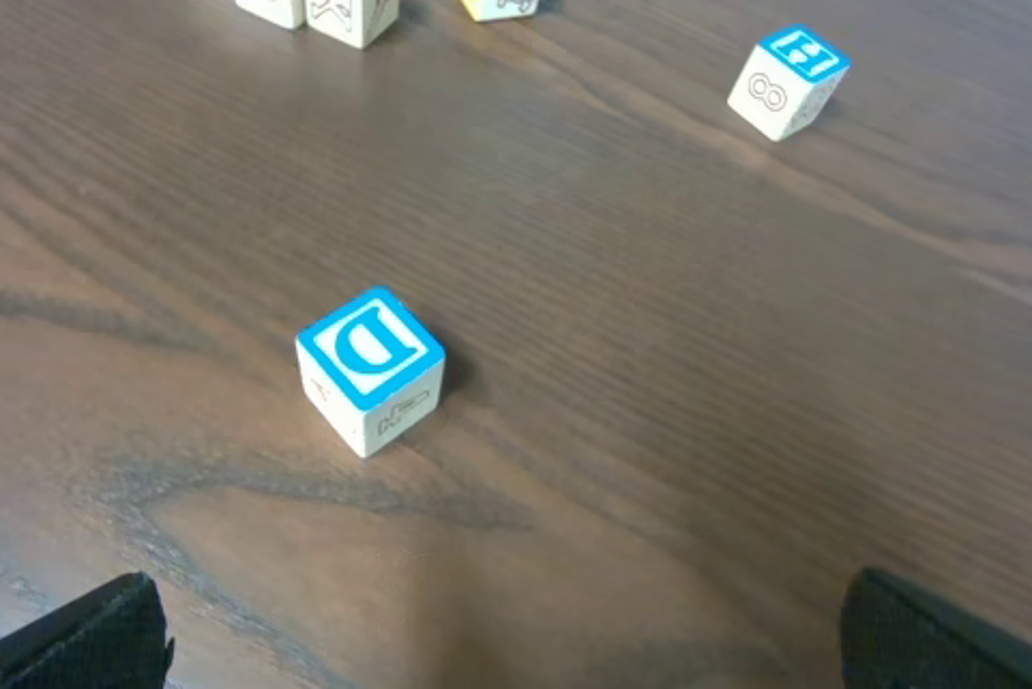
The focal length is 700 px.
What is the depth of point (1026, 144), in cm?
32.1
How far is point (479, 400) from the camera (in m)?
0.214
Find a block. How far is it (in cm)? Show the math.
Position in the image: (372, 357)
Edges: (331, 313), (412, 424)
Span in the image = √((412 − 331)² + (424 − 313)²) = 137 px
Physical span ≈ 3.9 cm
Depth = focal length × physical span ÷ span in the image = 700 × 3.9 ÷ 137 = 19.9 cm
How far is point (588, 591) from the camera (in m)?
0.190
